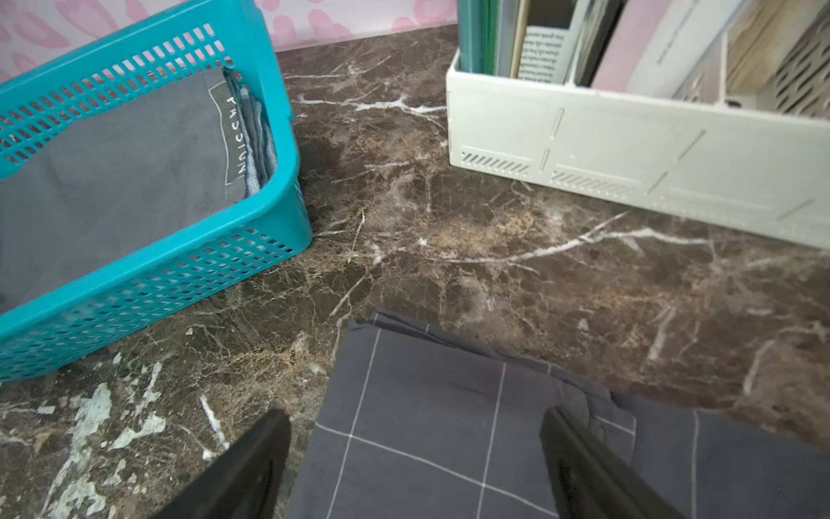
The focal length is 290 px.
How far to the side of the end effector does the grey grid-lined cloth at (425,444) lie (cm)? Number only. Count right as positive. +0.8
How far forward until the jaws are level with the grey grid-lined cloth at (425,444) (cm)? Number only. 6.6
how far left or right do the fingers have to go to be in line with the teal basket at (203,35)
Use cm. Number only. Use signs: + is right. -20.9
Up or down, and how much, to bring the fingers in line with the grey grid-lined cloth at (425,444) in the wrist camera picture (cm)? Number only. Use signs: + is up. -11.0
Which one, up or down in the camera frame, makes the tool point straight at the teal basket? up
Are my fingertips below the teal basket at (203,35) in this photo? yes
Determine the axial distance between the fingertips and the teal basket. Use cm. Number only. 28.5
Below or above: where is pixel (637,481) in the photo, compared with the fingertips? below
